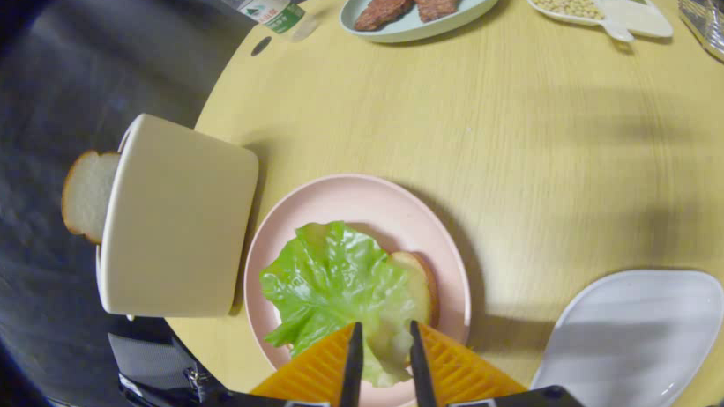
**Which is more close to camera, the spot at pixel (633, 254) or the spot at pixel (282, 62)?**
The spot at pixel (633, 254).

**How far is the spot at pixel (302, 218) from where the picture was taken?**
0.255 m.

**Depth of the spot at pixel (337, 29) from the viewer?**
0.352 m.

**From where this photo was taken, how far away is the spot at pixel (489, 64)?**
0.207 m.

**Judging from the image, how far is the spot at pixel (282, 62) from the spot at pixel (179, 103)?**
0.483 m.

